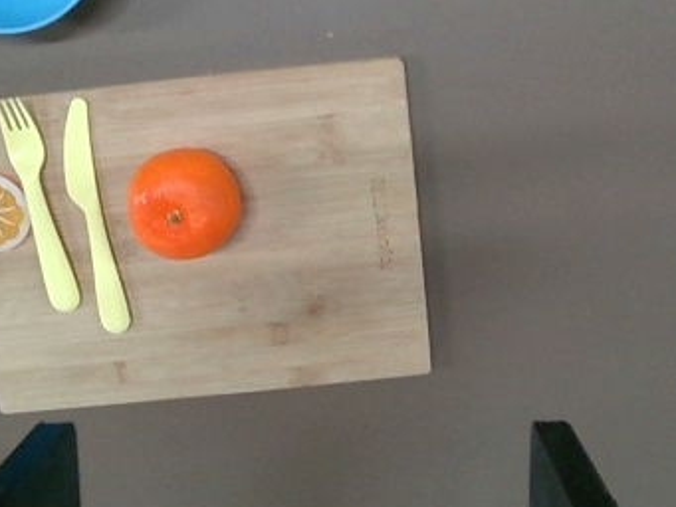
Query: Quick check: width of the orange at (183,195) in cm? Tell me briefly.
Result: It measures about 7.2 cm.
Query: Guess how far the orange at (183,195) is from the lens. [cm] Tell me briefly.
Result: Somewhere near 49.4 cm.
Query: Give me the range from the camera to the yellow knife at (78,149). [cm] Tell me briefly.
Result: It's about 54.2 cm away.
